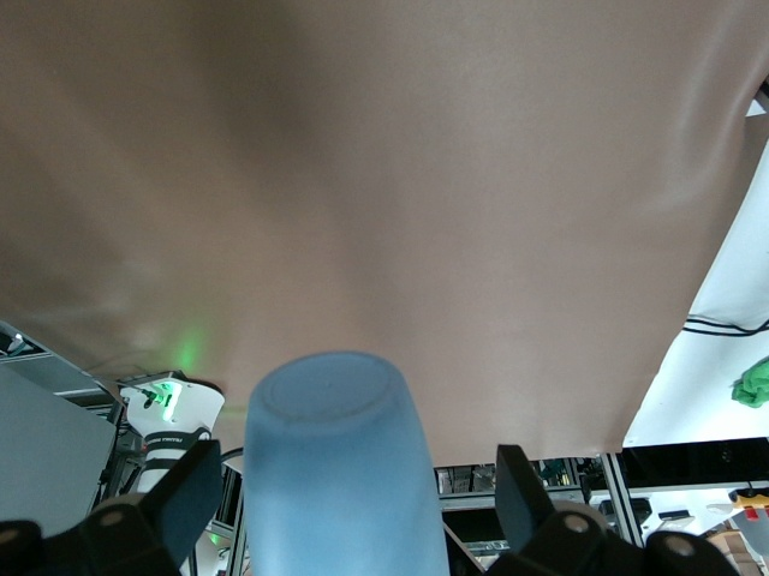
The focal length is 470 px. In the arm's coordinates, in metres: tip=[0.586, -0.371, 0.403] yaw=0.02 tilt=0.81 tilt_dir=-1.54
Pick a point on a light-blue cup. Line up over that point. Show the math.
Light-blue cup: at (340, 480)
Spot straight below the gripper: (359, 469)
Gap right in the picture: about -0.006 m
Gap up in the picture: about 0.004 m
Picture right, in the arm's axes = (cos(yaw), sin(yaw)) = (cos(0.02), sin(0.02)) = (1.000, 0.020)
Picture up, in the arm's axes = (-sin(yaw), cos(yaw)) = (-0.020, 1.000)
Move = gap right * picture right + gap up * picture up = -0.006 * (1.000, 0.020) + 0.004 * (-0.020, 1.000) = (-0.006, 0.004) m
New position = tip + move = (0.586, -0.371) + (-0.006, 0.004) = (0.580, -0.367) m
Length of the move = sqrt((-0.006)^2 + 0.004^2) = 0.007 m
Lined up already (within 0.02 m)? 0.007 < 0.02, so yes
